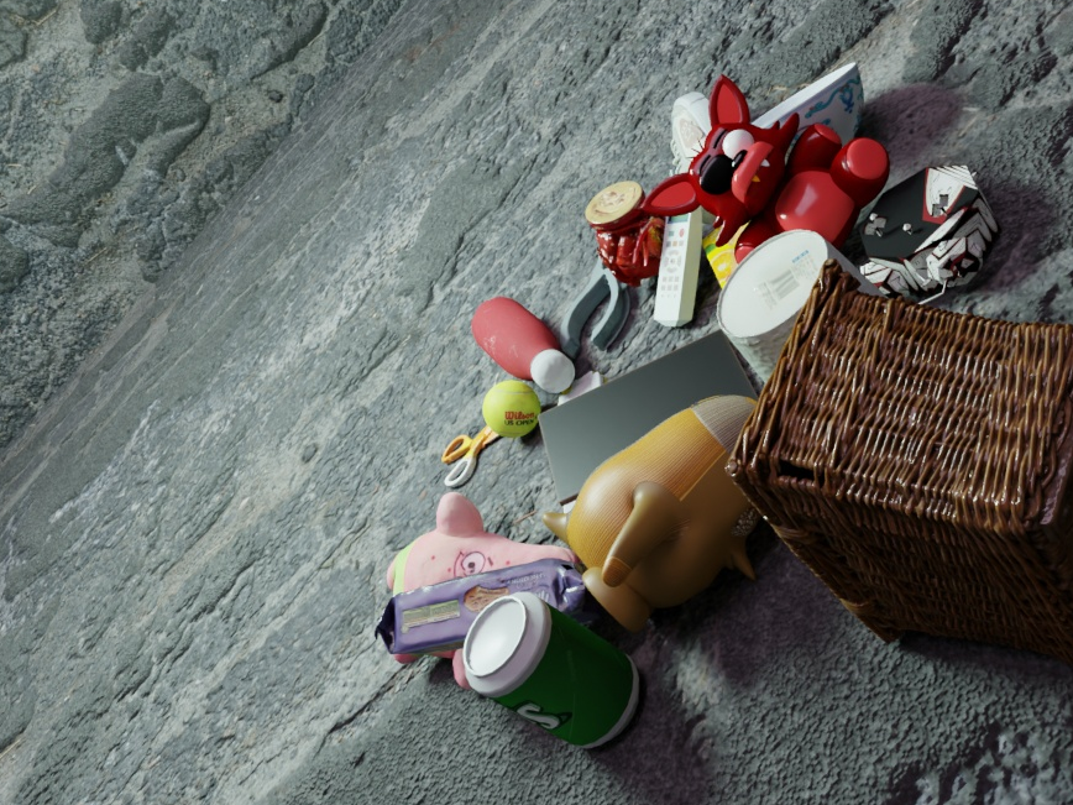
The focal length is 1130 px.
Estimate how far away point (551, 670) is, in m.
0.887
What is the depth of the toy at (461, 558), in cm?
111.6
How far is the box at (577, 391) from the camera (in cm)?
117.4
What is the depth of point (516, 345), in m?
1.284
